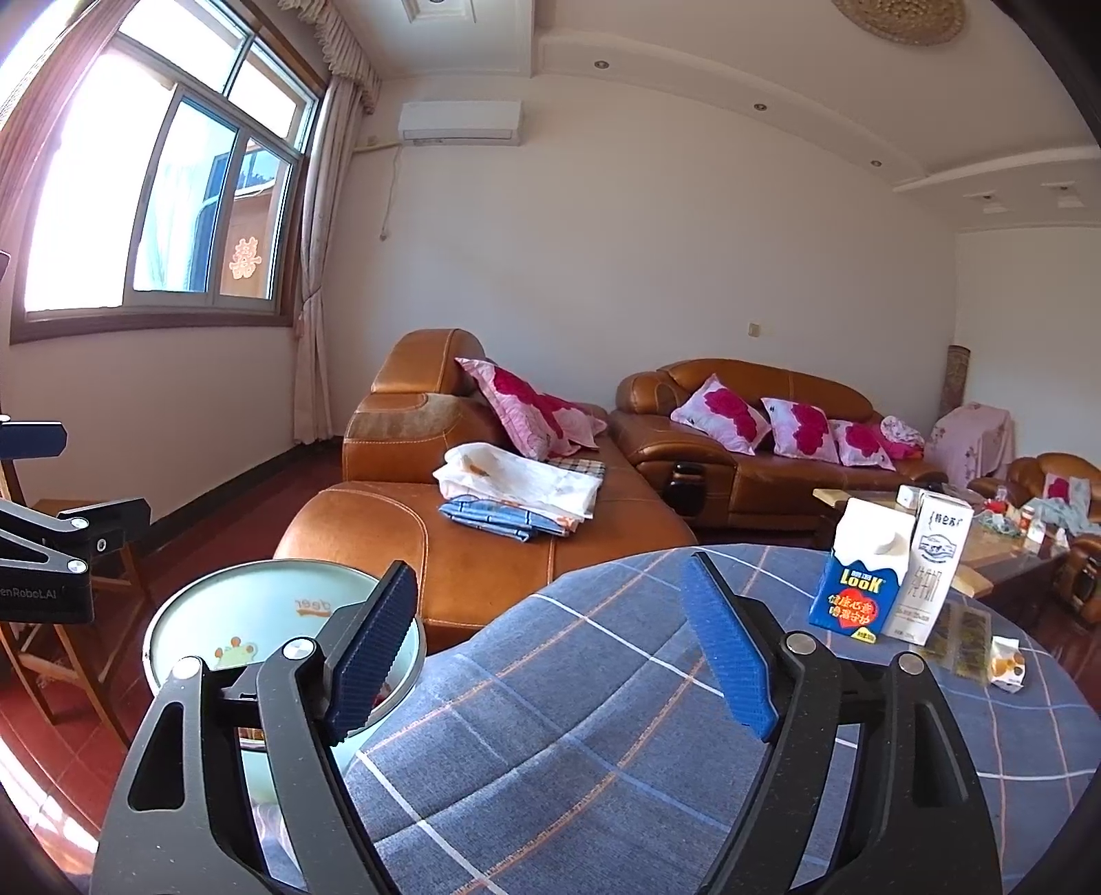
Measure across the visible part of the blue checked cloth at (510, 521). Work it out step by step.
Real span ≈ 28.0 cm
Opposite edges: (444, 503), (560, 536)
Span in pixels = sqrt((560 - 444)^2 + (536 - 503)^2) = 121 px
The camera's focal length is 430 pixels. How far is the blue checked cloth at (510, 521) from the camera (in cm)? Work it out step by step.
Distance from the camera = focal length * real span / span in pixels = 430 * 28.0 / 121 = 99.5 cm
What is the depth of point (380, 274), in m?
2.431
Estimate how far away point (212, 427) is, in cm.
153.4
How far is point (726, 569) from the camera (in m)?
0.380
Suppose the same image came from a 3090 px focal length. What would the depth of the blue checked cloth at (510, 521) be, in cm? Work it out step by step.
Distance from the camera = focal length * real span / span in pixels = 3090 * 28.0 / 121 = 715.0 cm
